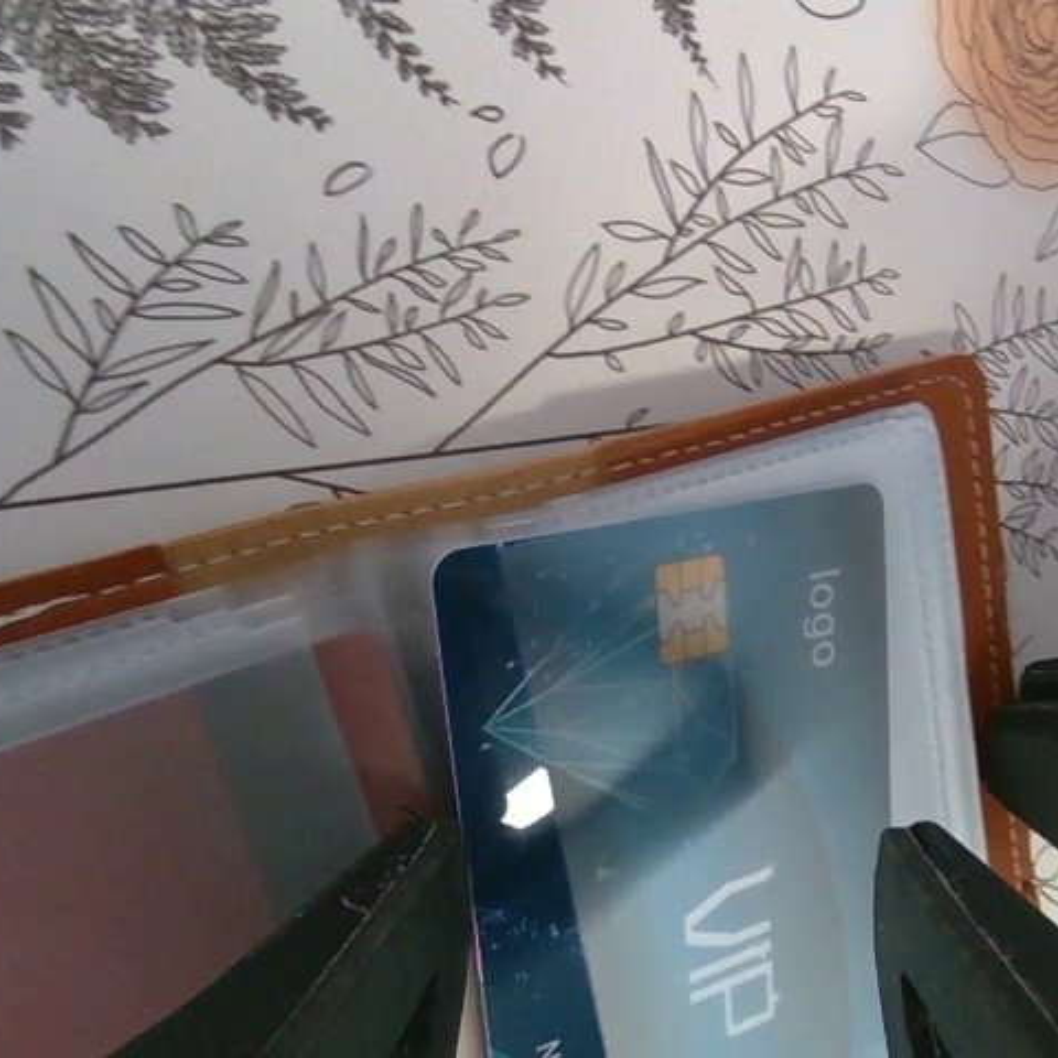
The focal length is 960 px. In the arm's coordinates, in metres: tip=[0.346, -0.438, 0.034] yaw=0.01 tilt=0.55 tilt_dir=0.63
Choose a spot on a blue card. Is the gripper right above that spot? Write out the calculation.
Blue card: pixel (664, 644)
Where the gripper would land: (638, 833)
Error right in the image: about 0.004 m
Error up in the image: about 0.021 m
Image right, in the arm's axes = (cos(yaw), sin(yaw)) = (cos(0.01), sin(0.01)) = (1.000, 0.010)
Image up, in the arm's axes = (-sin(yaw), cos(yaw)) = (-0.010, 1.000)
Move = error right * image right + error up * image up = 0.004 * (1.000, 0.010) + 0.021 * (-0.010, 1.000) = (0.004, 0.021) m
Target = tip + move = (0.346, -0.438) + (0.004, 0.021) = (0.350, -0.417) m
Distance to move = sqrt(0.004^2 + 0.021^2) = 0.021 m
Lined up (within 0.02 m)? 0.021 >= 0.02, so no
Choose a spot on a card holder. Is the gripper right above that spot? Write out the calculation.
Card holder: pixel (100, 704)
Where the gripper would land: (638, 833)
Error right in the image: about -0.050 m
Error up in the image: about 0.019 m
Image right, in the arm's axes = (cos(yaw), sin(yaw)) = (cos(0.01), sin(0.01)) = (1.000, 0.010)
Image up, in the arm's axes = (-sin(yaw), cos(yaw)) = (-0.010, 1.000)
Move = error right * image right + error up * image up = -0.050 * (1.000, 0.010) + 0.019 * (-0.010, 1.000) = (-0.050, 0.018) m
Target = tip + move = (0.346, -0.438) + (-0.050, 0.018) = (0.296, -0.420) m
Distance to move = sqrt((-0.050)^2 + 0.018^2) = 0.053 m
Lined up (within 0.02 m)? 0.053 >= 0.02, so no
